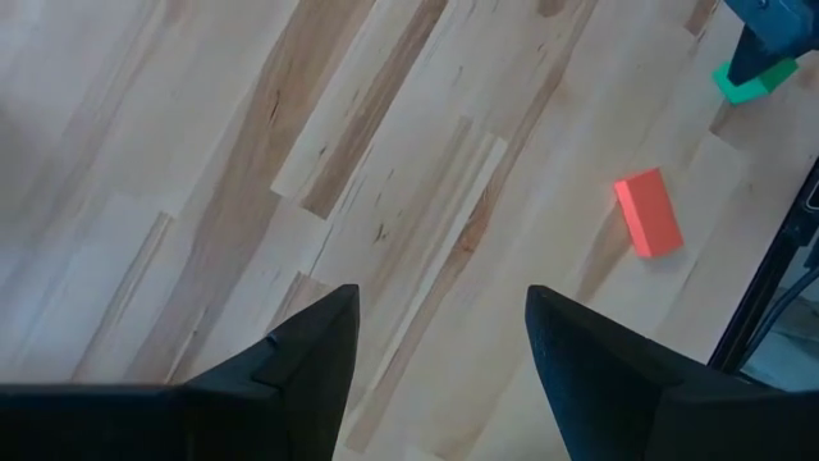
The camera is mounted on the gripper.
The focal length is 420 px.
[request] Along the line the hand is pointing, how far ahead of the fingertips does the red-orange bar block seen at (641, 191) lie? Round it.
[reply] 20 centimeters
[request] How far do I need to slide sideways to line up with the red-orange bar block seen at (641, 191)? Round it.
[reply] right: 16 centimeters
